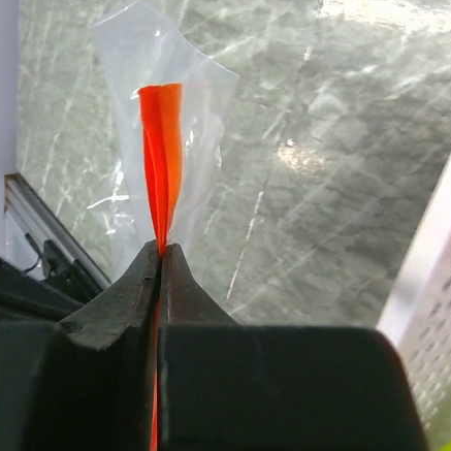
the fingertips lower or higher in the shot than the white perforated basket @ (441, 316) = Higher
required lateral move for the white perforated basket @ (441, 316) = Right
